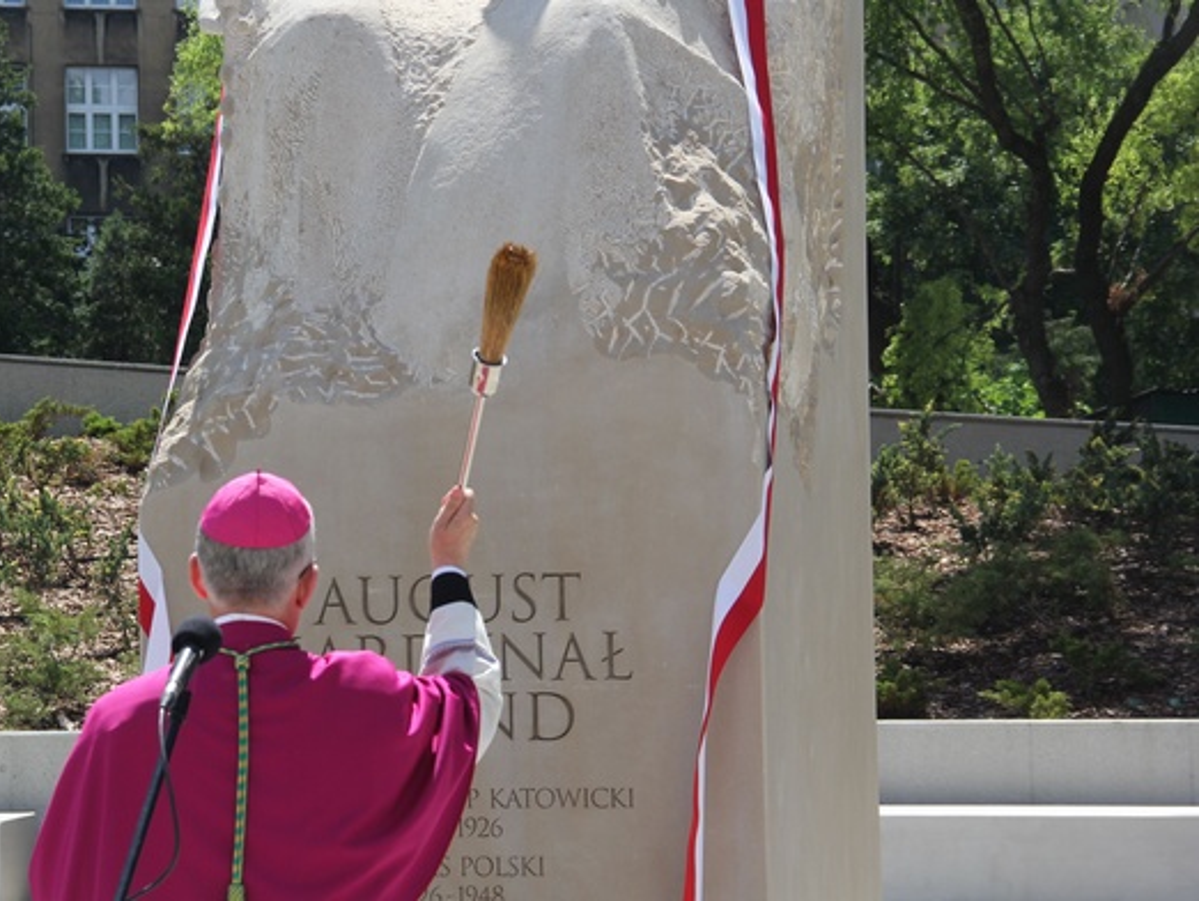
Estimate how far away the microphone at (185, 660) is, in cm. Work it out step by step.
Opposite edges: (216, 623), (161, 705)
Physical span parallel to the image plane ≈ 17.9 cm
Apparent span = √((216 − 161)² + (705 − 623)²) = 99 px
Focal length ≈ 2450 px
Distance from the camera = focal length × physical span / apparent span = 2450 × 17.9 / 99 = 443.0 cm
